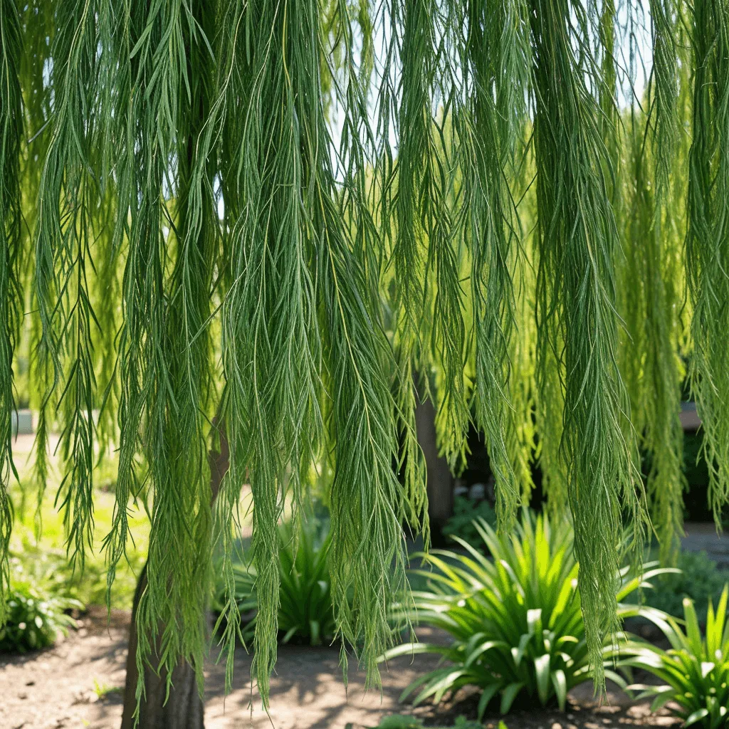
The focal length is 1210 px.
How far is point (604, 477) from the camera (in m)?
2.148
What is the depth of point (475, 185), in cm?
214.7
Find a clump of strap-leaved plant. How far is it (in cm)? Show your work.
Pixel: (512, 616)
Edges: (383, 658), (656, 564)
Span in the image = √((656 - 383)² + (658 - 564)²) = 289 px
Physical span ≈ 90.0 cm
Distance = focal length · physical span / span in the image = 1210 · 90.0 / 289 = 376.8 cm
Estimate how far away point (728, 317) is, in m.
2.256
